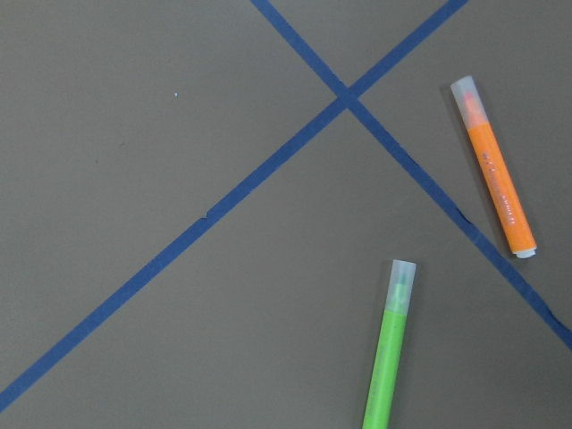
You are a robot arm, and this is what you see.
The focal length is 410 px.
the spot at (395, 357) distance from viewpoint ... 273 mm
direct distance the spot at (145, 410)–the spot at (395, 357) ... 170 mm
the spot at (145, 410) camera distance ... 276 mm
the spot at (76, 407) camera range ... 274 mm
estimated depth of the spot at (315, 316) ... 286 mm
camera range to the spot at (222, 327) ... 283 mm
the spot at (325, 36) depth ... 305 mm
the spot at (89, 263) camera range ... 283 mm
